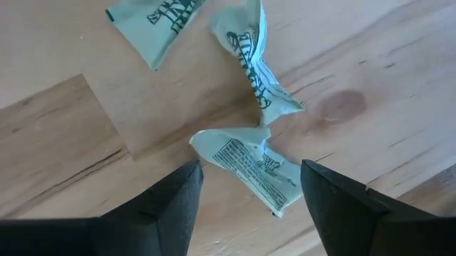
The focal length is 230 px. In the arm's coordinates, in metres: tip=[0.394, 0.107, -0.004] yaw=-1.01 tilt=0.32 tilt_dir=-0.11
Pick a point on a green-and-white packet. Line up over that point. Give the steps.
Green-and-white packet: at (149, 20)
Going straight down, the gripper lands at: (253, 166)
Gap right in the picture ≈ -0.046 m
Gap up in the picture ≈ 0.064 m
Picture right, in the arm's axes = (cos(yaw), sin(yaw)) = (cos(-1.01), sin(-1.01)) = (0.532, -0.847)
Picture up, in the arm's axes = (-sin(yaw), cos(yaw)) = (0.847, 0.532)
Move = gap right · picture right + gap up · picture up = -0.046 · (0.532, -0.847) + 0.064 · (0.847, 0.532) = (0.030, 0.073) m
New position = tip + move = (0.394, 0.107) + (0.030, 0.073) = (0.424, 0.180) m
Distance to move = √(0.030² + 0.073²) = 0.079 m
Lined up before moving (within 0.02 m)? 0.079 ≥ 0.02, so no
